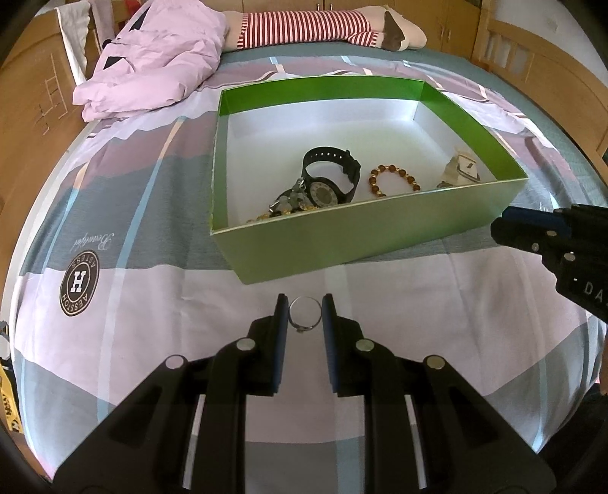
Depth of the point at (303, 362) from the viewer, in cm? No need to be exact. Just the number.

14

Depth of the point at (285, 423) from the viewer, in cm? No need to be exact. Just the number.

12

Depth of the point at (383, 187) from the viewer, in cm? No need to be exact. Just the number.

22

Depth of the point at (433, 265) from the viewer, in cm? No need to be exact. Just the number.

17

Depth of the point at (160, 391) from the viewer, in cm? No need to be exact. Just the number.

5

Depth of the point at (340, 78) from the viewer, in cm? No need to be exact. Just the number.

23

